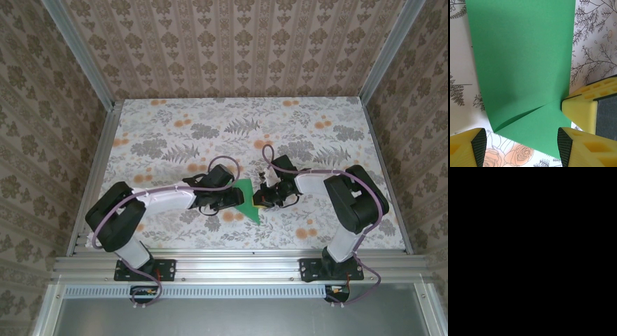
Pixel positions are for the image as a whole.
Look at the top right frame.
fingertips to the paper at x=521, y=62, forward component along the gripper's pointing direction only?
4.0cm.
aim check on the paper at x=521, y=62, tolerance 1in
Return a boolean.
False
